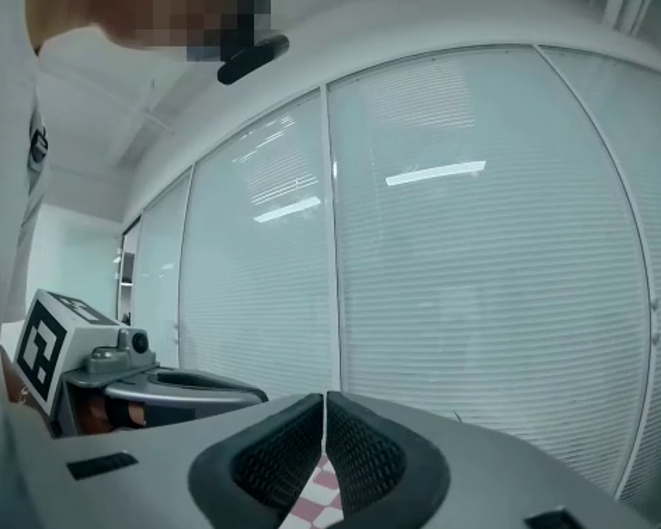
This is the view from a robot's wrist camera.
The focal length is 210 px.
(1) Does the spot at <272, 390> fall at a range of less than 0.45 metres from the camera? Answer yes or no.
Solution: no
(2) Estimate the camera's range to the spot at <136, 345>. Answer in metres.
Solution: 0.134 metres
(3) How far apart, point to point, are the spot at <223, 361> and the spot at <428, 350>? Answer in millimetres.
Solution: 903 millimetres
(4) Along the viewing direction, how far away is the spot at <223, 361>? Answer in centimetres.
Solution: 89.6 centimetres
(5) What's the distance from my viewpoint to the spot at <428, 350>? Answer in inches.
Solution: 22.2 inches
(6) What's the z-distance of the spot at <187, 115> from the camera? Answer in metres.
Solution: 1.654 metres
